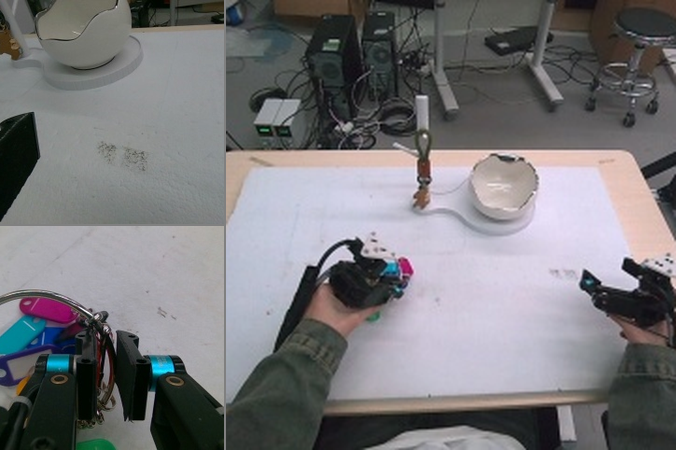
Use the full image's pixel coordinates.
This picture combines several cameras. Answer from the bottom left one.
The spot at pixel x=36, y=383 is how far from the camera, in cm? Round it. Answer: 7 centimeters.
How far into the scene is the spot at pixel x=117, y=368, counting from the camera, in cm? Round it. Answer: Depth: 11 centimeters.
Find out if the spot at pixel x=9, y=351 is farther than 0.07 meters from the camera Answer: yes
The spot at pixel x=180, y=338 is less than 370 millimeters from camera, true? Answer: yes
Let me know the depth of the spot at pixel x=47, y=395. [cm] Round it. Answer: I'd estimate 6 centimeters.
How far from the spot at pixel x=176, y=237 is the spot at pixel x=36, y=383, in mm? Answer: It's about 189 millimeters.
